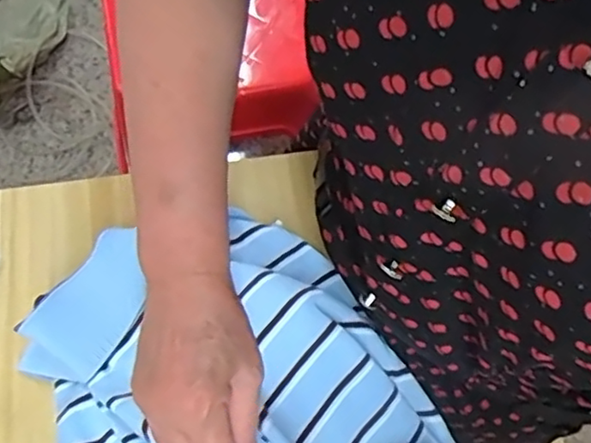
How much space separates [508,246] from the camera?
0.235 metres

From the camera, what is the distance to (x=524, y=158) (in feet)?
0.676

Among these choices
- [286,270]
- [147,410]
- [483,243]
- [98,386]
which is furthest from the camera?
[286,270]

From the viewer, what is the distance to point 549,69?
18.7cm

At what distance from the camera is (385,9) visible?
221mm

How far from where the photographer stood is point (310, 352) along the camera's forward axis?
44.7 cm

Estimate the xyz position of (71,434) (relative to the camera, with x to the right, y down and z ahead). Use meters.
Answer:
(-0.158, 0.151, 0.442)

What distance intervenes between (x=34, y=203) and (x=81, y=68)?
1.060m

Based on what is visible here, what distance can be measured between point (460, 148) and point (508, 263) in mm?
50

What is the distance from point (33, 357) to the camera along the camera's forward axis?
0.487m

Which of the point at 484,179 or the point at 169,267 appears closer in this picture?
the point at 484,179

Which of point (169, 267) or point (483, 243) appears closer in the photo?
point (483, 243)

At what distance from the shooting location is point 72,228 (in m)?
0.549

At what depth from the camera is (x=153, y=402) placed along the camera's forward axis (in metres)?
0.326

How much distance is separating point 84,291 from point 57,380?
0.081 meters

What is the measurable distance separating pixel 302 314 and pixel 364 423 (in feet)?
0.289

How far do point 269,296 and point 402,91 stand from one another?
0.830 ft

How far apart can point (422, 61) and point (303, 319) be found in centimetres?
26.3

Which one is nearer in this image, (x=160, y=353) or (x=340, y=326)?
(x=160, y=353)

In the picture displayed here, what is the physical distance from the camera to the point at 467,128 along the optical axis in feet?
0.726

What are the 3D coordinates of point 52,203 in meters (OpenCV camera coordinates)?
(-0.213, -0.016, 0.558)

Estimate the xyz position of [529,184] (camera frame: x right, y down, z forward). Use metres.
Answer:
(0.077, -0.012, 0.210)

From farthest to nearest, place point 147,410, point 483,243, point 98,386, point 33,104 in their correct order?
point 33,104 > point 98,386 > point 147,410 > point 483,243
